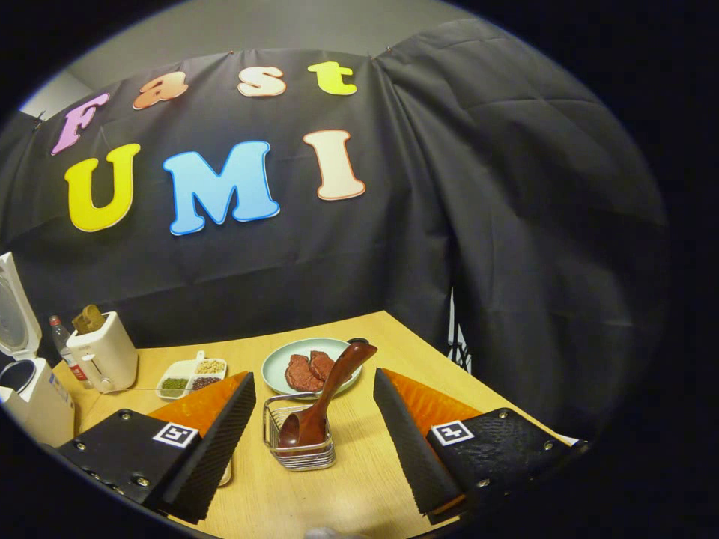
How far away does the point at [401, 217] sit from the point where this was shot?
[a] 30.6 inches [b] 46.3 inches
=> [a] 30.6 inches
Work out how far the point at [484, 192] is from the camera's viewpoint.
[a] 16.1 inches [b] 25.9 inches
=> [b] 25.9 inches
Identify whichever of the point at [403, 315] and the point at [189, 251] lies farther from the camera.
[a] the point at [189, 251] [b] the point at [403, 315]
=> [b] the point at [403, 315]
